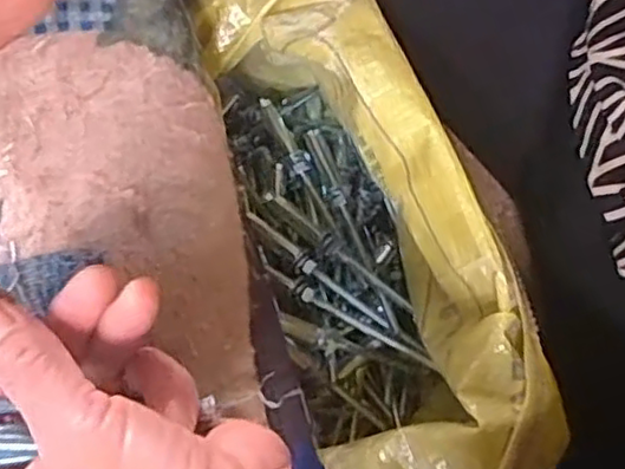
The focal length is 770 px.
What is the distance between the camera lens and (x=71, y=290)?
0.804 feet

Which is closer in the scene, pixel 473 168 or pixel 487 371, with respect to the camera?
pixel 487 371

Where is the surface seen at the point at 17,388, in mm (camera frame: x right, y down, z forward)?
(-86, 45, 226)

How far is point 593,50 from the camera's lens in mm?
361

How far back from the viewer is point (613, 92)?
13.57 inches

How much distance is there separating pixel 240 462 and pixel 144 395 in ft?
0.15

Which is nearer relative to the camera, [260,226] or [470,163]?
[260,226]

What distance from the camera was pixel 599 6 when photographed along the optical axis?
1.208 feet

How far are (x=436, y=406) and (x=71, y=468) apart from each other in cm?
27.4

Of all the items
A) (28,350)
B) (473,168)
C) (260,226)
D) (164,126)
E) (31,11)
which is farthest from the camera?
(473,168)

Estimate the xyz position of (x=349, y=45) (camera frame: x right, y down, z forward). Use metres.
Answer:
(0.018, -0.094, 0.380)

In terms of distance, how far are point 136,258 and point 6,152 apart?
2.90 inches

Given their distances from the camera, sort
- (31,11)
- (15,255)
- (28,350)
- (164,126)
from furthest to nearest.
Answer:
(164,126) → (15,255) → (31,11) → (28,350)

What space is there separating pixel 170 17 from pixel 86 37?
45mm

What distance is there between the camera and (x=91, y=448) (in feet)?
0.69

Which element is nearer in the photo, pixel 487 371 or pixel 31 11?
pixel 31 11

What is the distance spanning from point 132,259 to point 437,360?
14.6 centimetres

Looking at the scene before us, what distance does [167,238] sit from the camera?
0.33 meters

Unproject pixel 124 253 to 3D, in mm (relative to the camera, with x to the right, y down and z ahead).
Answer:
(-77, 8, 316)

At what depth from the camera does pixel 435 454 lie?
1.069 feet

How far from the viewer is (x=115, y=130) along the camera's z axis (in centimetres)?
33.1

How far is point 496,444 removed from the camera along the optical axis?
0.32 metres

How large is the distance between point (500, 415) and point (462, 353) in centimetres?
3.3
